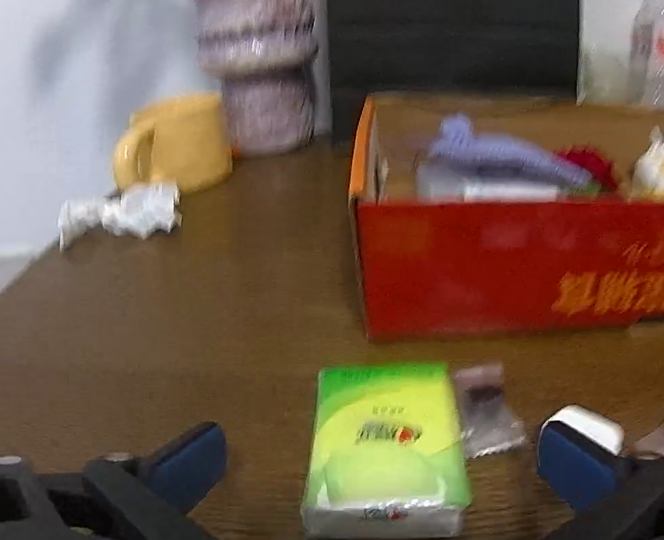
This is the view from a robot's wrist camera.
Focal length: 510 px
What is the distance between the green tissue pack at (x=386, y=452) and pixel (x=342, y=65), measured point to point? 0.415m
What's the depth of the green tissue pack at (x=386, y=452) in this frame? 0.151m
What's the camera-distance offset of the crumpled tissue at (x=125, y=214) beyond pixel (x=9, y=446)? 0.190m
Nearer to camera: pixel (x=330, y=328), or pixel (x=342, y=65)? pixel (x=330, y=328)
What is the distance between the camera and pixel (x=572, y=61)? 0.436m
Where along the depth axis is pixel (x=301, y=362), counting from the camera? 0.229m
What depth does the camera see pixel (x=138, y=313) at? 0.283m
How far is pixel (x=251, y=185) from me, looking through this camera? 0.454m
